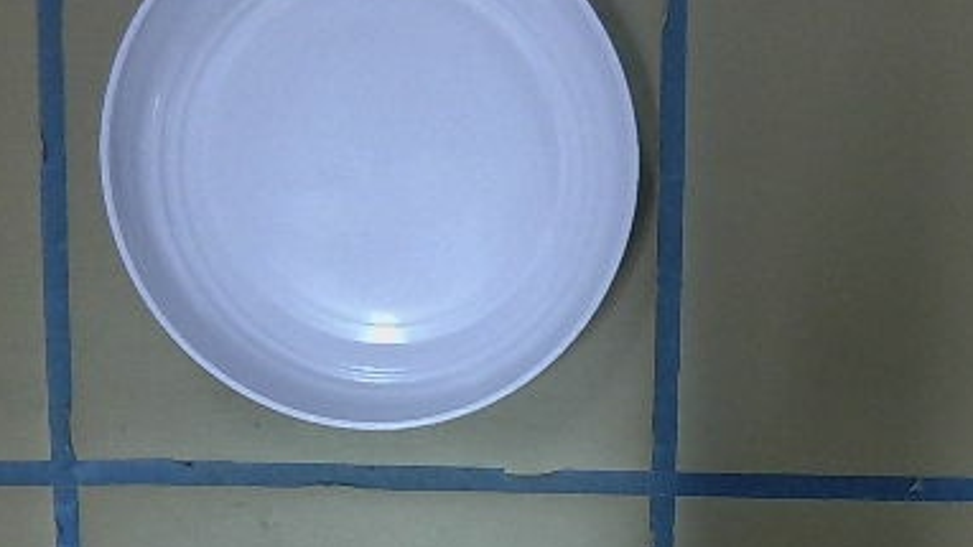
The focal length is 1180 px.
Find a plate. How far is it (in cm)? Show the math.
Pixel: (370, 146)
Opposite edges: (100, 156), (638, 156)
Apparent span = 638 - 100 = 538 px
Actual span ~ 20.2 cm
Depth = focal length * actual span / apparent span = 1180 * 20.2 / 538 = 44.3 cm
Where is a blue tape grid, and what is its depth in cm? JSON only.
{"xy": [666, 484], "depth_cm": 48.1}
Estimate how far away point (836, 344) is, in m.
0.47
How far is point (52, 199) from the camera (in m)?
0.47
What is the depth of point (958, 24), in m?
0.46
